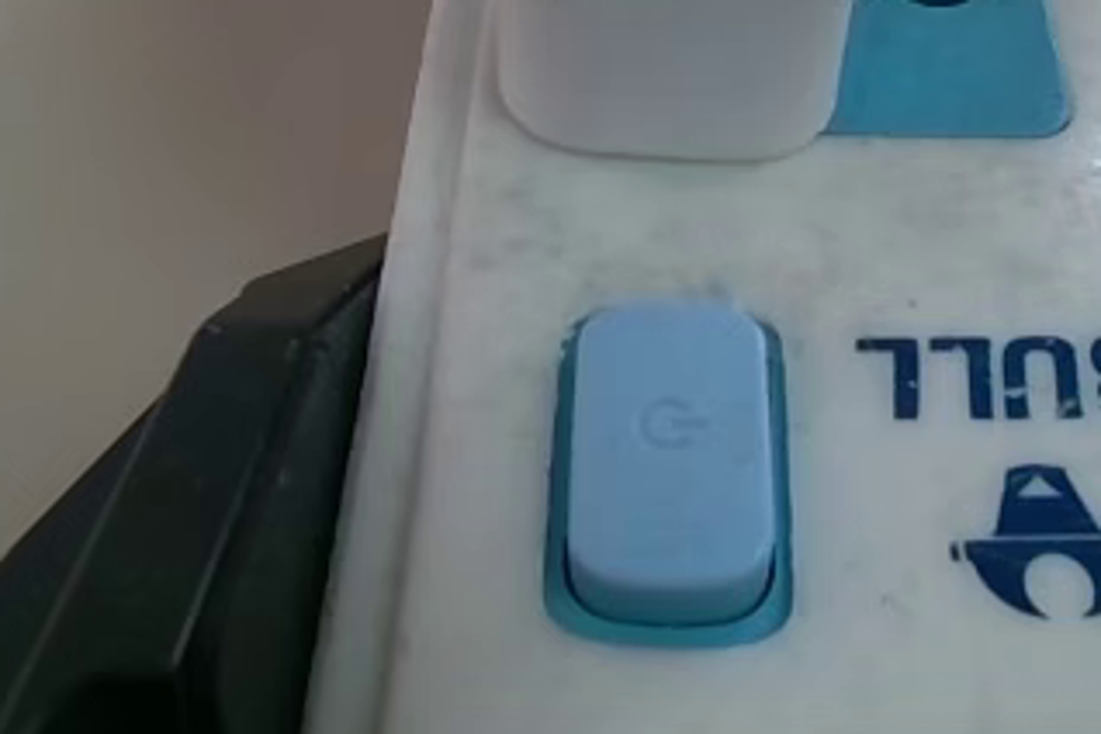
How broad is the blue switch?
=> 13 millimeters
What would the blue switch measure tip to tip?
A. 76 millimeters B. 20 millimeters C. 39 millimeters
=> B.
How far from the camera would you say the blue switch is?
A. 152 millimeters B. 74 millimeters C. 17 millimeters D. 36 millimeters
=> B.
